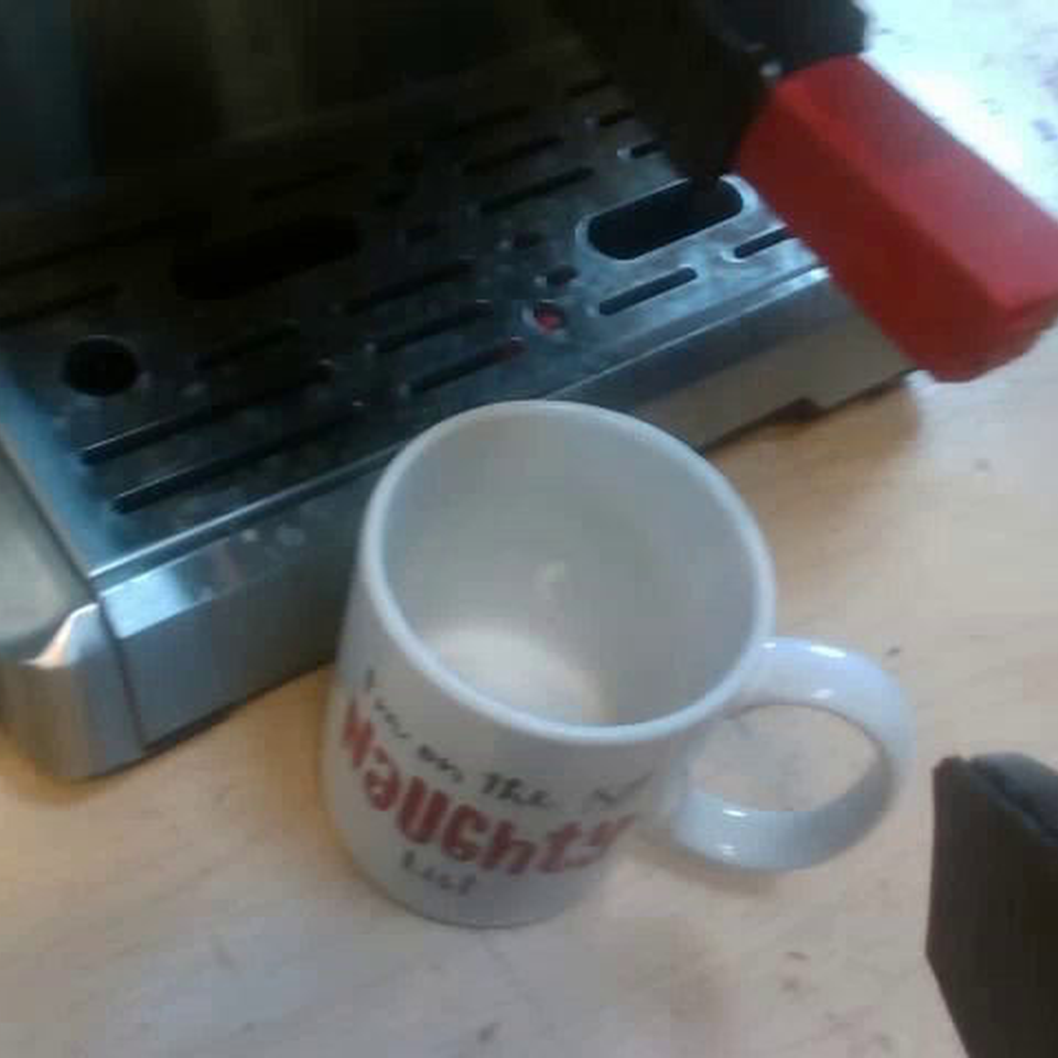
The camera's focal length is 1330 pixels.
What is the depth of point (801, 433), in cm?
41.7
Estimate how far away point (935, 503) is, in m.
0.407
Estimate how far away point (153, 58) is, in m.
0.333
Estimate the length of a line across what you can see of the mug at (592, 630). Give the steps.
Physical size ≈ 8.8 cm
Edge pixels: (545, 403), (632, 823)
Size in the image = √((632 - 545)² + (823 - 403)²) = 429 px
